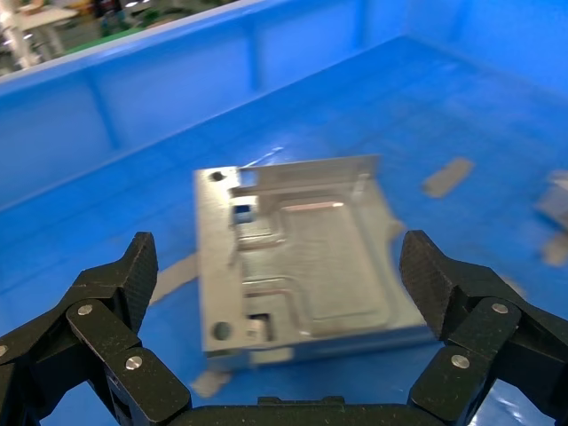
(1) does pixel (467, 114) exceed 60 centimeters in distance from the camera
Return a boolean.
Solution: False
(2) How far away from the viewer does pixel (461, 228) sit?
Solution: 24 centimeters
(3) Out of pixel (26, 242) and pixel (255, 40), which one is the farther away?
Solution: Pixel (255, 40)
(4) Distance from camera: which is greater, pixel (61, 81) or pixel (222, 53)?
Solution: Pixel (222, 53)
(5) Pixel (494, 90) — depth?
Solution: 35 centimeters
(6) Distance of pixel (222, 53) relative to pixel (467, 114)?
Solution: 20 centimeters
